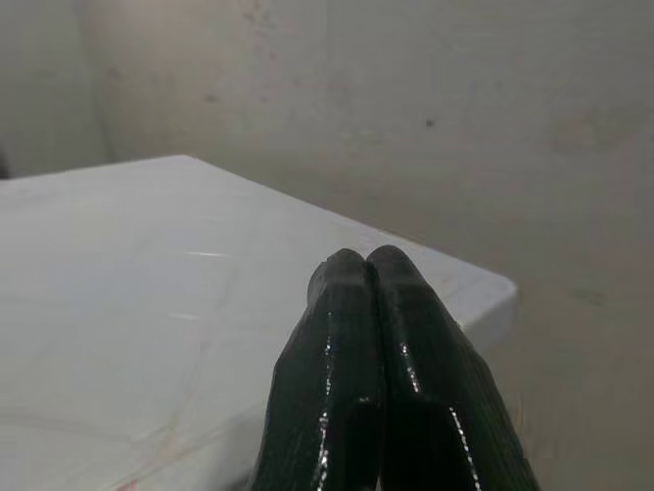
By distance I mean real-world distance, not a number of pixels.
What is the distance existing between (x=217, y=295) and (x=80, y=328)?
0.334 feet

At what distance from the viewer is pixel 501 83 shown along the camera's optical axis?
1.436 feet

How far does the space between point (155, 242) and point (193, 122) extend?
61.6 centimetres

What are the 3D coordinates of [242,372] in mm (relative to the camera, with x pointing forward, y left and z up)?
(257, 53, -82)

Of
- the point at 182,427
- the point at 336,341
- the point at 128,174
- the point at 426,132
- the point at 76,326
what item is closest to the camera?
the point at 336,341

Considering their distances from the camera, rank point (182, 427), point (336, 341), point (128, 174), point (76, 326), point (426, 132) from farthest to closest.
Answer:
point (128, 174), point (426, 132), point (76, 326), point (182, 427), point (336, 341)

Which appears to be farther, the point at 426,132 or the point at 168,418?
the point at 426,132

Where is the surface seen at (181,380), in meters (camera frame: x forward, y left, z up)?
(0.253, 0.090, -0.085)

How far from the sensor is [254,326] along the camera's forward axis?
0.30 m

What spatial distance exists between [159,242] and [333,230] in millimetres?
191

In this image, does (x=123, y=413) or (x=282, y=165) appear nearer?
(x=123, y=413)

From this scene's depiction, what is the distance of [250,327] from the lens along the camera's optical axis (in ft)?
0.99

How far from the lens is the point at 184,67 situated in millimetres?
949

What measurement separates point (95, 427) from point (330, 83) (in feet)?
1.93

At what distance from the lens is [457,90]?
478 millimetres

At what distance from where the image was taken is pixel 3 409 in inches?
9.22

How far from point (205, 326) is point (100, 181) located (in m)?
0.66

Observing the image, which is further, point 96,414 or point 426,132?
point 426,132

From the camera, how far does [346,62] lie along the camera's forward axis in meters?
0.62

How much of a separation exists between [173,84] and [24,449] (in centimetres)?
96.1

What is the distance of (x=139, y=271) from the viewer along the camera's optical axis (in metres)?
0.39

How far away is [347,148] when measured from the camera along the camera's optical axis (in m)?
0.68

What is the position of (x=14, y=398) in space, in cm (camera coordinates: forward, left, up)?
(24.2, 18.4, -9.2)
